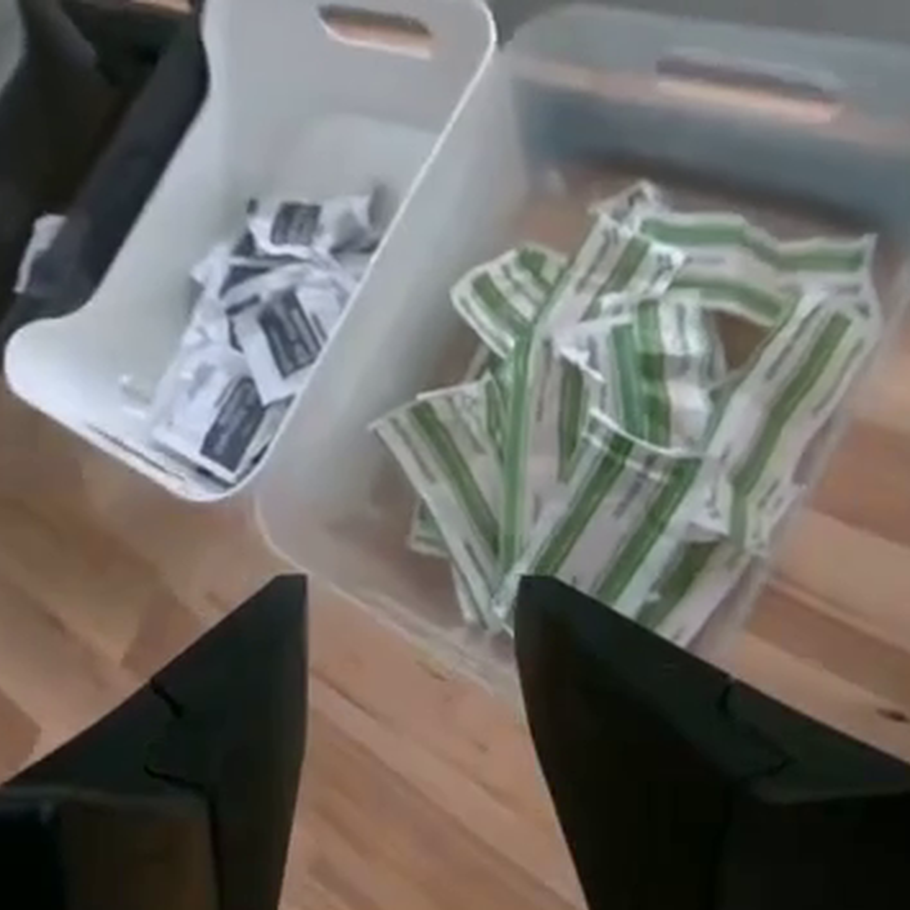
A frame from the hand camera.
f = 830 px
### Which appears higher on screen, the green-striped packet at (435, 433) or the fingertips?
the green-striped packet at (435, 433)

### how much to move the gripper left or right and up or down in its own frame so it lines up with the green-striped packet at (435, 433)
2.0 cm to the right / 3.4 cm down

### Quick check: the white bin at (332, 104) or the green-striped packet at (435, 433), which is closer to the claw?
green-striped packet

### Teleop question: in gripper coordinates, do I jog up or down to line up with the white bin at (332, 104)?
up

